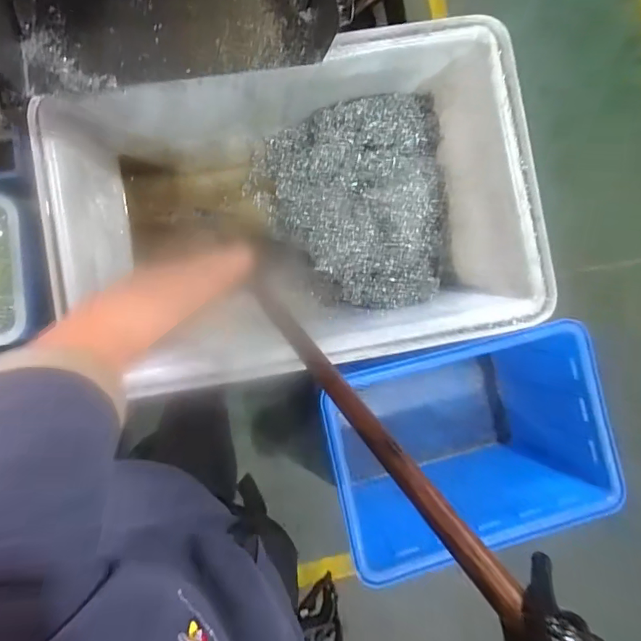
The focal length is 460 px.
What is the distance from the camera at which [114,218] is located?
1.154 metres

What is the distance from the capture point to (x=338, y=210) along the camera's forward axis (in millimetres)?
1130

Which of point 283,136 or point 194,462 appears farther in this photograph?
point 283,136

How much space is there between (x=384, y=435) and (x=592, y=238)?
1.471 metres

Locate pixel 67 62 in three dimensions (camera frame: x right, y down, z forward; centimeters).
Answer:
(-47.3, -48.3, 74.8)

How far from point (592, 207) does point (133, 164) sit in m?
1.547

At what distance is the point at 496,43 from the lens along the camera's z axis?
968 millimetres

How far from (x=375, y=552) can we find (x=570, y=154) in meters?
1.438

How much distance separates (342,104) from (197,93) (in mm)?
383

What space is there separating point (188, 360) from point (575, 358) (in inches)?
37.03

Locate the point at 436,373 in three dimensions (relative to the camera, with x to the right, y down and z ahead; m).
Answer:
(0.345, 0.142, 1.511)

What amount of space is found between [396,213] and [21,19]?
86.1 cm

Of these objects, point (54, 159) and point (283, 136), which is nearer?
point (54, 159)

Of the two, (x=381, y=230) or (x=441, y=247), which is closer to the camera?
(x=381, y=230)

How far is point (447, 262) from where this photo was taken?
4.325 ft

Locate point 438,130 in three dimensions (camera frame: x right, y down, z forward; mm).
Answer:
(316, -524, 1225)

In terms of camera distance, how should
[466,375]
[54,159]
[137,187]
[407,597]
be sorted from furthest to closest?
[407,597] > [466,375] > [137,187] > [54,159]

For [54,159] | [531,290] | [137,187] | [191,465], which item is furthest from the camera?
[137,187]

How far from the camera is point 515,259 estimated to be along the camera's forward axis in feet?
3.526

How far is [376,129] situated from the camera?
3.908ft

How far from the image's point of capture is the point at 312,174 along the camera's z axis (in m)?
1.192

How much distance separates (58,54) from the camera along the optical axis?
74.4 centimetres

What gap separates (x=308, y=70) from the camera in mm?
968
